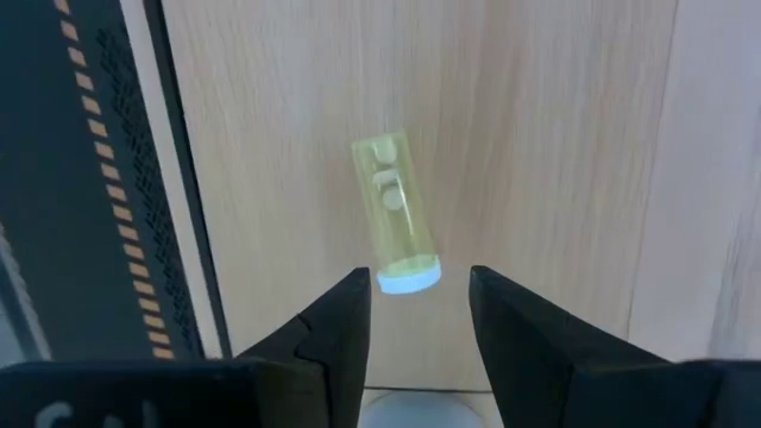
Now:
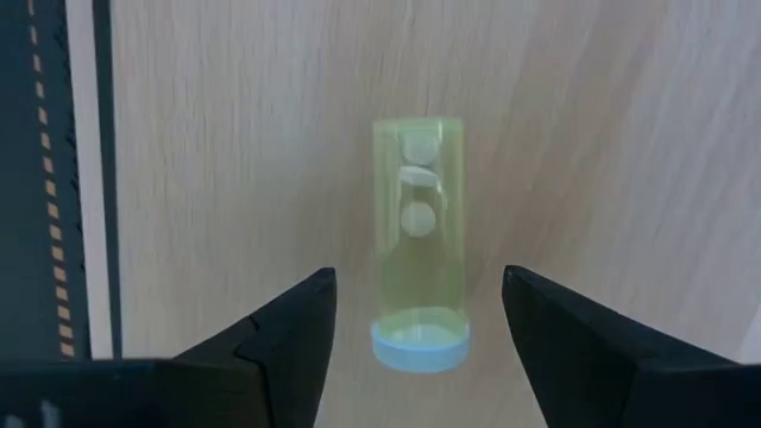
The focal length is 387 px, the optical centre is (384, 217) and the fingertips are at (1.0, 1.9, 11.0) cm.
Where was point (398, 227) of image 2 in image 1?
[382, 208]
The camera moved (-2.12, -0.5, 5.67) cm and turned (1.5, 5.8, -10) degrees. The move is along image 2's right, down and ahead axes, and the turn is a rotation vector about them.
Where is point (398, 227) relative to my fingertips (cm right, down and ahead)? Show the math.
In image 1: (382, 208)
Lens distortion: small
With the camera's turn undone = (382, 208) rotated by (-1.5, -5.8, 10) degrees = (344, 214)
Parallax in x = 344 − 398 = -54 px
Pixels from centre = 344 − 384 = -40 px
Depth = (focal length × move right − pixels from centre × move ahead) ÷ parallax = (387 × (-2.12) − (-40) × 5.67) ÷ (-54) = (-820.44 − (-226.8)) ÷ (-54) = -593.64 ÷ (-54) = 11.0 cm
Right of the camera = (x − centre x) × depth ÷ focal length = (398 − 384) × 11.0 ÷ 387 = 0.4 cm
Down from the camera = (y − centre y) × depth ÷ focal length = (227 − 217) × 11.0 ÷ 387 = 0.3 cm
From the fingertips = (right, down, depth) − fingertips = (0.4, 0.3, 11.0) − (1.0, 1.9, 11.0) = (-0.6, -1.6, 0.0) cm
Would closing now pinch that exact spot? maybe
